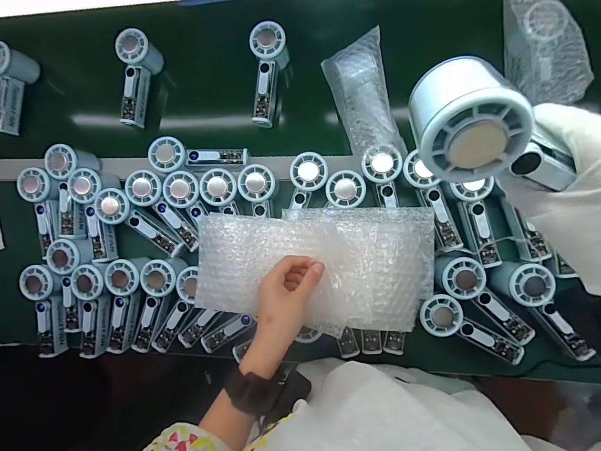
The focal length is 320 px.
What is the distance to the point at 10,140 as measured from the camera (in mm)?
590

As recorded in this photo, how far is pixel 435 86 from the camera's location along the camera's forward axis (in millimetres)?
202

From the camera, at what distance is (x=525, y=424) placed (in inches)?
30.46

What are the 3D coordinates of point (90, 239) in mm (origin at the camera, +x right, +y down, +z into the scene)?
(-350, 23, 526)

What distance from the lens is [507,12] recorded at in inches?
18.62

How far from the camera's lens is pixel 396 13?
66.9 cm

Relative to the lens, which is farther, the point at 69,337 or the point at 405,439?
the point at 69,337

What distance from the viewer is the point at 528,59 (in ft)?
1.521

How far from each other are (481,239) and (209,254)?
0.384 metres

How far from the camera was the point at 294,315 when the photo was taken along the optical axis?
35.1cm

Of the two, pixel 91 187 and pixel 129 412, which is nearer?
pixel 91 187

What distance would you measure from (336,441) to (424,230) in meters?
0.312

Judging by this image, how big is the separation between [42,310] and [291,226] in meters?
0.443

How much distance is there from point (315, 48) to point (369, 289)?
1.964 feet

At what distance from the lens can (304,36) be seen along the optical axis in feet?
2.386

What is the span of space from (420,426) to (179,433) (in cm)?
23.6

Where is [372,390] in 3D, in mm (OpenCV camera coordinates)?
(57, 130, 249)

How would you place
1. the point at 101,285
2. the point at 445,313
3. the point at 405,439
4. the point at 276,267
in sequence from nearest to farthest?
the point at 405,439 → the point at 276,267 → the point at 445,313 → the point at 101,285

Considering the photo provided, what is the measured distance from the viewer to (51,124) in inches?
25.55

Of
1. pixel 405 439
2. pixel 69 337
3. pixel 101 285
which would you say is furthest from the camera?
pixel 69 337

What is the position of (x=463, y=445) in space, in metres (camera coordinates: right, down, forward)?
(0.088, 0.119, 0.171)

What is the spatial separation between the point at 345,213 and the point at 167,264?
0.931 feet

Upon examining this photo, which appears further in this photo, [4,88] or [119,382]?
[119,382]
